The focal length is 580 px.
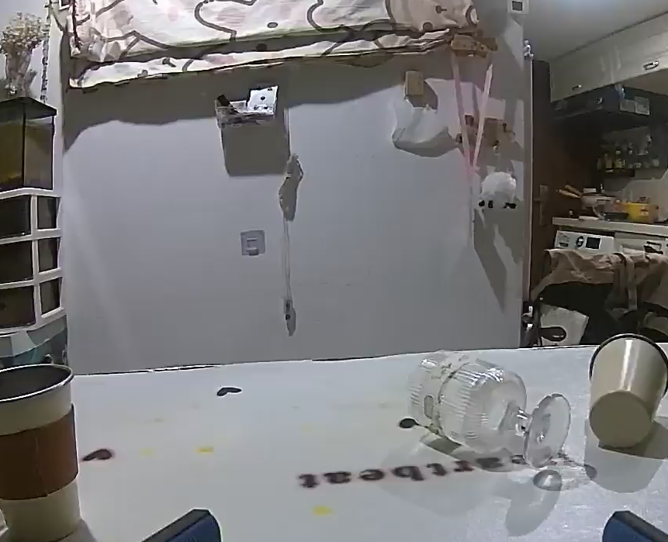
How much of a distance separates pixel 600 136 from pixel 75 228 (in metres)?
3.286

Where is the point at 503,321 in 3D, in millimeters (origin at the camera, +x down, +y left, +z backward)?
(119, -418, -1385)

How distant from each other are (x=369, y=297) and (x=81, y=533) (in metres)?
1.063

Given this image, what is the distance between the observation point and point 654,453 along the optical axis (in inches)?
16.27

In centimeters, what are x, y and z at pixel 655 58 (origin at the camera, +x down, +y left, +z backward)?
(-108.9, -146.0, -232.9)

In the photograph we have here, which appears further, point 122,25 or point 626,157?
point 626,157

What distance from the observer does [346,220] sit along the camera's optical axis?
1337 millimetres

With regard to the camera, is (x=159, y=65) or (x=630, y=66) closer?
(x=159, y=65)

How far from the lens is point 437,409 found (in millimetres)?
446

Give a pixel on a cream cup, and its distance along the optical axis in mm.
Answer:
[627, 389], 420 mm

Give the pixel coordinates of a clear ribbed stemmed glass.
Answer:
[475,409]

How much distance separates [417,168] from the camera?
133.5cm

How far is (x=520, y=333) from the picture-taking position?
54.76 inches

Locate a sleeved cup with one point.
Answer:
(25, 451)

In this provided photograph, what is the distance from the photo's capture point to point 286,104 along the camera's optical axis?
1.295 meters

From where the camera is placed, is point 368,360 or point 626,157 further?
point 626,157

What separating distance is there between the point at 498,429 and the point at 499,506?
75mm

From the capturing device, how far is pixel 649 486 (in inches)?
14.05

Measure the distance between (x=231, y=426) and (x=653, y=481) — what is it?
373 mm

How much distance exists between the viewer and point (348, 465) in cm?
43.3
